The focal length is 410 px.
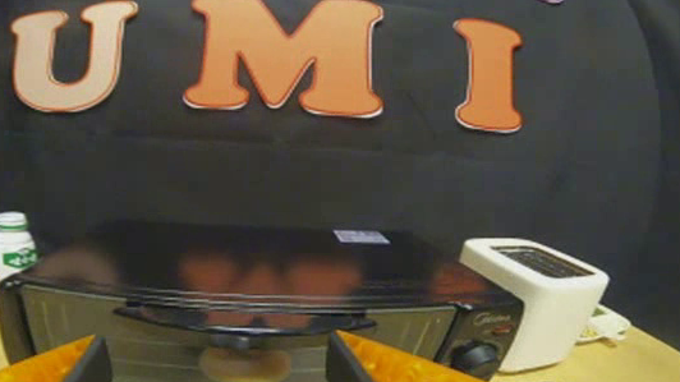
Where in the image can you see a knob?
(477, 355)

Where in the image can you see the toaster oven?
(246, 322)

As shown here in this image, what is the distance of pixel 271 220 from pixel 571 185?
0.615m

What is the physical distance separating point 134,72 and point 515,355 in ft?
2.365

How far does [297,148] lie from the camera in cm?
65.7

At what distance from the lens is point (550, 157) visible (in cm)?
73.3

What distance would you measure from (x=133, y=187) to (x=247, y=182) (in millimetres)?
196

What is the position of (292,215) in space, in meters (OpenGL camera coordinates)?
(-0.078, -0.046, -0.675)

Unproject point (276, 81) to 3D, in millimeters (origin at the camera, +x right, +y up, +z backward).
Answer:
(-94, 201, -633)

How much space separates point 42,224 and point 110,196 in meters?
0.163

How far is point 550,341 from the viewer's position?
0.380 metres

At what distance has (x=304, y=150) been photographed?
2.162 ft

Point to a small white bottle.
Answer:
[12,245]

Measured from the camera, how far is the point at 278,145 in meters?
0.651

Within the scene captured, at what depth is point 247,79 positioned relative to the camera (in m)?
0.635

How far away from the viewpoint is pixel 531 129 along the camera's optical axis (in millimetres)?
717

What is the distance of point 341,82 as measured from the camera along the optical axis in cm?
64.9

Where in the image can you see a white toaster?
(541, 295)
